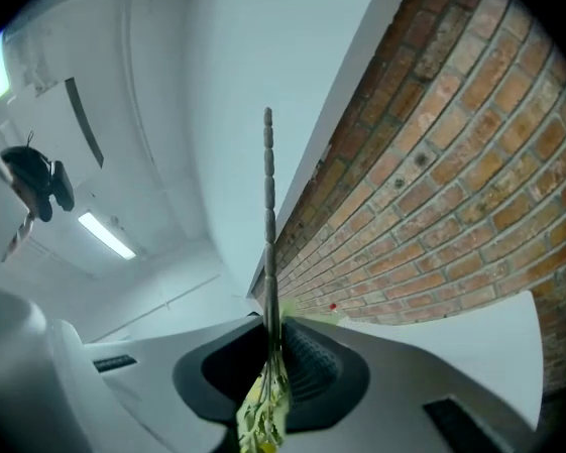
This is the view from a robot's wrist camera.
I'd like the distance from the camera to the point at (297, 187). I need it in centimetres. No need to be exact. 54 centimetres
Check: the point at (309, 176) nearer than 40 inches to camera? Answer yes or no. yes
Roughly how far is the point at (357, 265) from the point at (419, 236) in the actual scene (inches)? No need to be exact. 10 inches
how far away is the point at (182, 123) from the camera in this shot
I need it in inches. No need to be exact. 51 inches
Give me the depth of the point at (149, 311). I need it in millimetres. 2020 millimetres
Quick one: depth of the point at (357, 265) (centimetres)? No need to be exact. 56 centimetres
